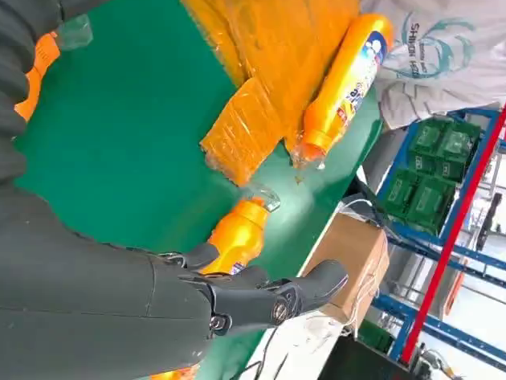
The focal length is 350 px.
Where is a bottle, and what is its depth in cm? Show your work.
Pixel: (342, 83)
Edges: (324, 80), (361, 99)
Apparent span = sqrt((361 - 324)**2 + (99 - 80)**2) = 42 px
True span ~ 7.2 cm
Depth = focal length * true span / apparent span = 350 * 7.2 / 42 = 60.0 cm
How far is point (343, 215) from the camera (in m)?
0.841
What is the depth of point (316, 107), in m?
0.567
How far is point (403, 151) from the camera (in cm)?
269.4
